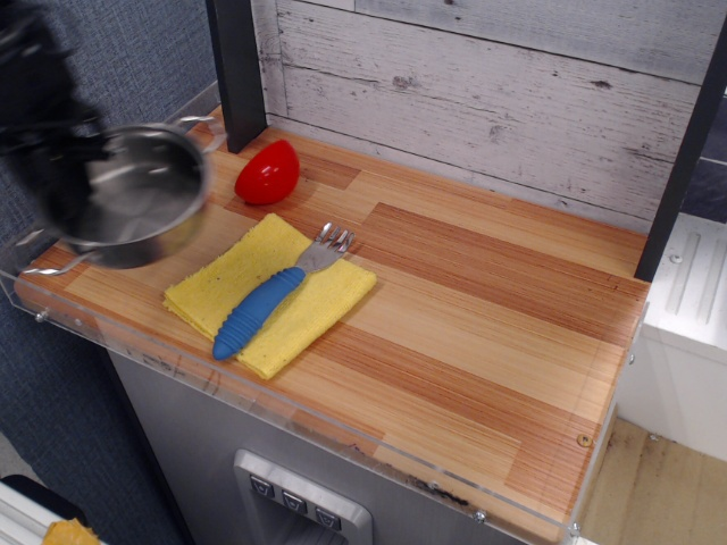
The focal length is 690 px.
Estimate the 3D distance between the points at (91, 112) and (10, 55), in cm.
4.7
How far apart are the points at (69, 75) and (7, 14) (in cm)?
4.3
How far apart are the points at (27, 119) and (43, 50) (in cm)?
4.0
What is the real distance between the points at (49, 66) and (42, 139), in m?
0.041
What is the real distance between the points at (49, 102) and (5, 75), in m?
0.032
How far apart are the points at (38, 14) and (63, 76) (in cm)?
3.4
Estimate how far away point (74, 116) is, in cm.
37.0
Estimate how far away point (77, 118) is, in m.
0.367
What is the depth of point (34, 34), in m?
0.368
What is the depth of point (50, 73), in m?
0.381
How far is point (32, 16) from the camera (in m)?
0.365
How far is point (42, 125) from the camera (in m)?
0.370
